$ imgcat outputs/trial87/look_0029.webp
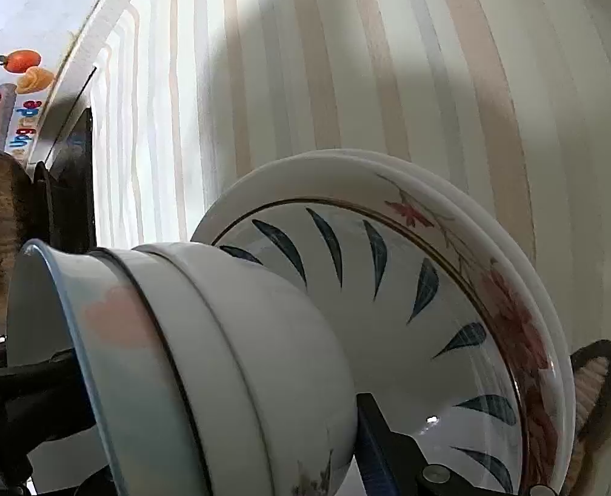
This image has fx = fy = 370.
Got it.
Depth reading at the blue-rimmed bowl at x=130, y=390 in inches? 2.3
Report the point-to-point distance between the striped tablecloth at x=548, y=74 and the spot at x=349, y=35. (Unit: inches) 3.5
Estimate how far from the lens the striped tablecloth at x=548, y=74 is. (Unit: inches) 3.8
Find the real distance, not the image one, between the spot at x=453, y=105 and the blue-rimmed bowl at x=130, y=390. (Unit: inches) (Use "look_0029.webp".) 5.2
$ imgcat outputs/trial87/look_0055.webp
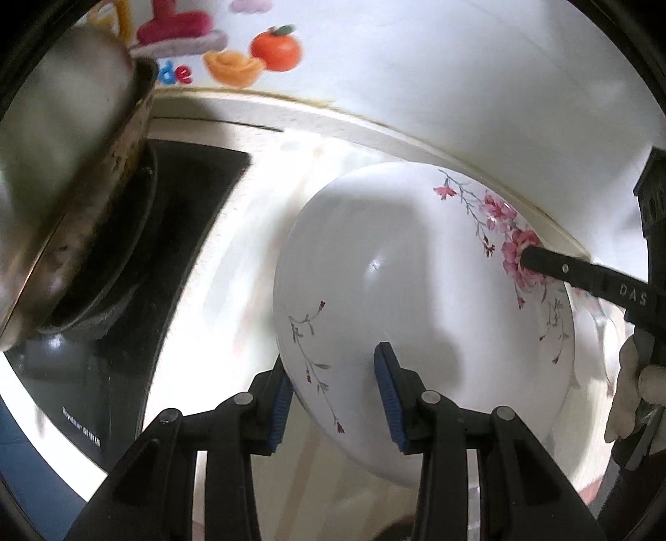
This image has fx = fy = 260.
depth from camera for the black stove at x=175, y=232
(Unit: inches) 9.4
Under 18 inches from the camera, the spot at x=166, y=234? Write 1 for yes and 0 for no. 1
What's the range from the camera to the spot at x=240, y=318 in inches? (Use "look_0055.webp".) 9.2
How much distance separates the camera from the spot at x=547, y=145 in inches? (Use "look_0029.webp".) 3.9
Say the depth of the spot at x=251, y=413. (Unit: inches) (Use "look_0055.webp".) 2.7
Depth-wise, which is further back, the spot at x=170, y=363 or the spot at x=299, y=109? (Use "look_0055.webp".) spot at x=299, y=109
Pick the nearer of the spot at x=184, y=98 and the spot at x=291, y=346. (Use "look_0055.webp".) spot at x=291, y=346
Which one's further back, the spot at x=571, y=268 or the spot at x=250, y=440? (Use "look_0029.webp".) spot at x=571, y=268
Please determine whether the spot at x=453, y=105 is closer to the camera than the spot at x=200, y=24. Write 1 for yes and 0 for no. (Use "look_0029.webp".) 1
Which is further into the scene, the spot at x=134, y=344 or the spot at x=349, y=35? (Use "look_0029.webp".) spot at x=349, y=35
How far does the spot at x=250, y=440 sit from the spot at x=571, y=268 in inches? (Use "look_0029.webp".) 4.2
